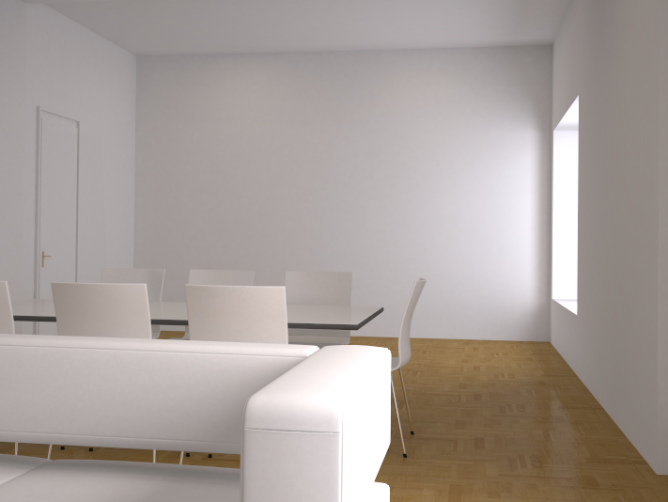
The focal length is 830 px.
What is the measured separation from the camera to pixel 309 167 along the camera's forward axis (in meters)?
10.3

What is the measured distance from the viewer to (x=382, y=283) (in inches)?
399

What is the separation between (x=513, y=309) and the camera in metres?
9.88

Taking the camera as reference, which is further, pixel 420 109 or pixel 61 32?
pixel 420 109

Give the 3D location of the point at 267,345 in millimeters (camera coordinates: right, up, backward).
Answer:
(-173, -244, -2163)

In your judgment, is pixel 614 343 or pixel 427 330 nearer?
pixel 614 343

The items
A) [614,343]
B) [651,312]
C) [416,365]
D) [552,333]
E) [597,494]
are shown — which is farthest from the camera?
[552,333]

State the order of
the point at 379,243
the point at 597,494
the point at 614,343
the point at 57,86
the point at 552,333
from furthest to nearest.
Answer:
the point at 379,243, the point at 552,333, the point at 57,86, the point at 614,343, the point at 597,494

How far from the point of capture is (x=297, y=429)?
1.41 metres

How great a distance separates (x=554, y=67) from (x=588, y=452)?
5.97 m

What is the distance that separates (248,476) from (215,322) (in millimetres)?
2449

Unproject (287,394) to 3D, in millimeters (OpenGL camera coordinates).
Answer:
(-82, -251, -1466)

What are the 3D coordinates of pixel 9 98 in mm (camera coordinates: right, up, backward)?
(-2910, 1371, -7461)

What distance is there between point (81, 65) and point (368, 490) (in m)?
8.35

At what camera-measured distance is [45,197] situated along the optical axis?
839 cm

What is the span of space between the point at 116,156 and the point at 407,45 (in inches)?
148

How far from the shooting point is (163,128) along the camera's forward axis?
10588 mm

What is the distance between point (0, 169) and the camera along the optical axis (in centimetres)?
733

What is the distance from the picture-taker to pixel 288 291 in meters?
5.80

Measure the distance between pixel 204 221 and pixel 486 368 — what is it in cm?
443

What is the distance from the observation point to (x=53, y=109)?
8556 millimetres

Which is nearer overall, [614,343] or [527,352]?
[614,343]

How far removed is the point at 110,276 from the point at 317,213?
4492 mm
